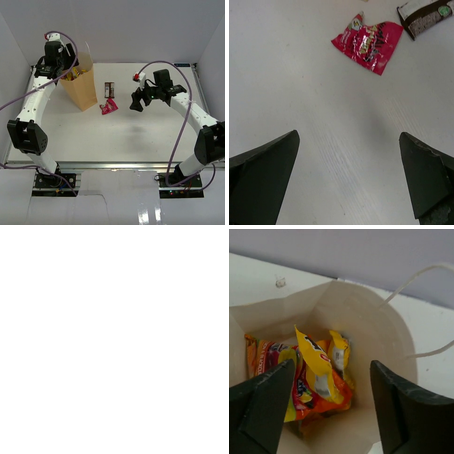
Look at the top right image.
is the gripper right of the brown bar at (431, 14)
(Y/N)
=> N
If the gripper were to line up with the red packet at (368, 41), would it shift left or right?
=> Right for the red packet at (368, 41).
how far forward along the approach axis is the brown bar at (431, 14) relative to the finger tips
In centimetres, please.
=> 22.4 cm more.
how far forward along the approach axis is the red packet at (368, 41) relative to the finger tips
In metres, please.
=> About 0.198 m, forward only.
